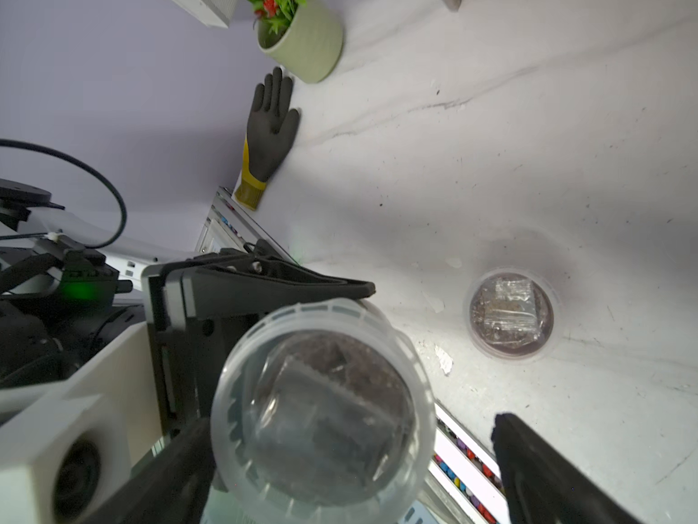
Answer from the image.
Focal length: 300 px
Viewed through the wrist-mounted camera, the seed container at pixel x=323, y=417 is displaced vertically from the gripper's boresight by 0.2 centimetres up.
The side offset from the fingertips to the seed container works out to 1.0 centimetres left.
